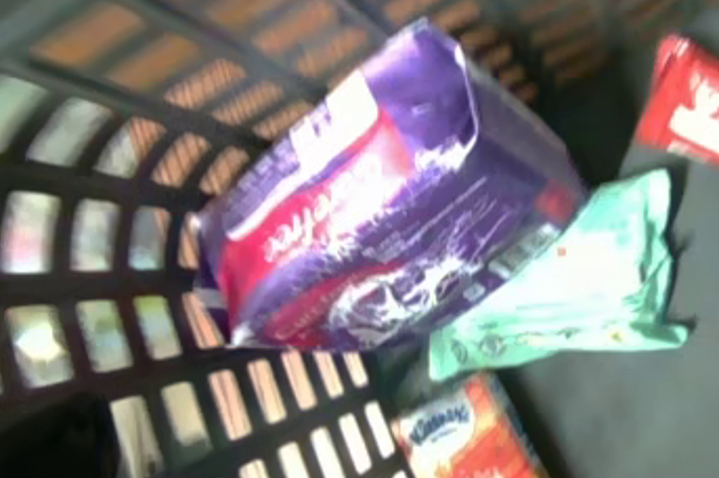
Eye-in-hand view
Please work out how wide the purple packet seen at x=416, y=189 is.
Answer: Roughly 13.3 centimeters.
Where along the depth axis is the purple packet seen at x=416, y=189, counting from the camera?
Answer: Roughly 21.9 centimeters.
